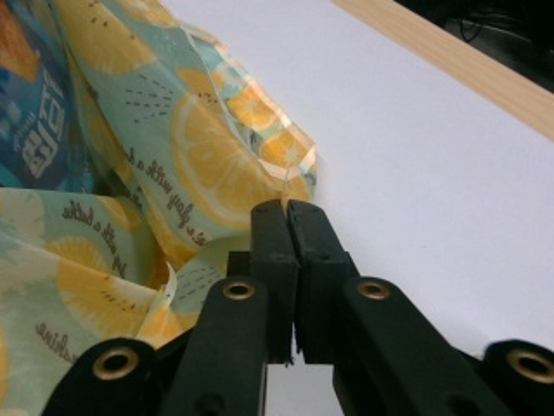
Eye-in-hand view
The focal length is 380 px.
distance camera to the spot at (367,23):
0.387m
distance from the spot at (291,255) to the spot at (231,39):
0.298m
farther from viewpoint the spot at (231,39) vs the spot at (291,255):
the spot at (231,39)
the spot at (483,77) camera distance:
0.359m
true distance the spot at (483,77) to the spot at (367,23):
0.123m
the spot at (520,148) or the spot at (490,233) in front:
the spot at (490,233)
